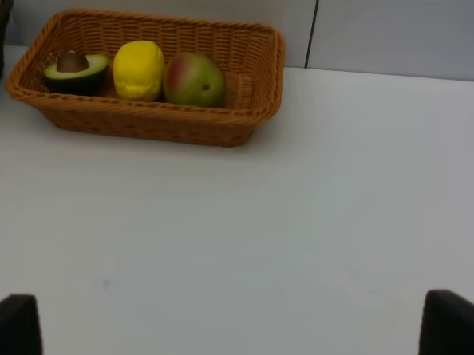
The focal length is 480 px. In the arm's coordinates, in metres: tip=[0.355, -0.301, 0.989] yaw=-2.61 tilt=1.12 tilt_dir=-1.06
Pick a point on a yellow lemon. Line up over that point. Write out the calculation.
Yellow lemon: pixel (140, 59)
Going straight down, the gripper lands: below the image
Offset right in the image ≈ -0.079 m
Offset up in the image ≈ 0.397 m
Image right, in the arm's axes = (cos(yaw), sin(yaw)) = (cos(-2.61), sin(-2.61)) = (-0.862, -0.507)
Image up, in the arm's axes = (-sin(yaw), cos(yaw)) = (0.507, -0.862)
Move = offset right × image right + offset up × image up = -0.079 × (-0.862, -0.507) + 0.397 × (0.507, -0.862) = (0.269, -0.302) m
Goal = tip + move = (0.355, -0.301) + (0.269, -0.302) = (0.624, -0.603) m
Distance to move = √(0.269² + (-0.302)²) = 0.404 m
Already lined up (within 0.02 m)? 0.404 ≥ 0.02, so no
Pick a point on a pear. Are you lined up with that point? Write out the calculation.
Pear: pixel (195, 80)
Going straight down, the gripper lands: below the image
Offset right in the image ≈ -0.018 m
Offset up in the image ≈ 0.360 m
Image right, in the arm's axes = (cos(yaw), sin(yaw)) = (cos(-2.61), sin(-2.61)) = (-0.862, -0.507)
Image up, in the arm's axes = (-sin(yaw), cos(yaw)) = (0.507, -0.862)
Move = offset right × image right + offset up × image up = -0.018 × (-0.862, -0.507) + 0.360 × (0.507, -0.862) = (0.198, -0.301) m
Goal = tip + move = (0.355, -0.301) + (0.198, -0.301) = (0.553, -0.602) m
Distance to move = √(0.198² + (-0.301)²) = 0.360 m
Lined up (within 0.02 m)? 0.360 ≥ 0.02, so no
